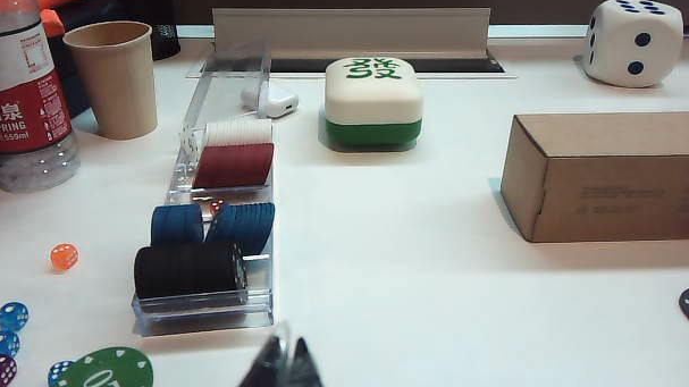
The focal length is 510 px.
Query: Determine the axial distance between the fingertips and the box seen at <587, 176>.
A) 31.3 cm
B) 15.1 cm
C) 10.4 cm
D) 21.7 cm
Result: D) 21.7 cm
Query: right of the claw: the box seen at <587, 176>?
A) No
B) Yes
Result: B) Yes
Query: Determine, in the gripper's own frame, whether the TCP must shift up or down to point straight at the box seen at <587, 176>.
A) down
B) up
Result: A) down
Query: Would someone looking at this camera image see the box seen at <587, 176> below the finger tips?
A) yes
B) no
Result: B) no
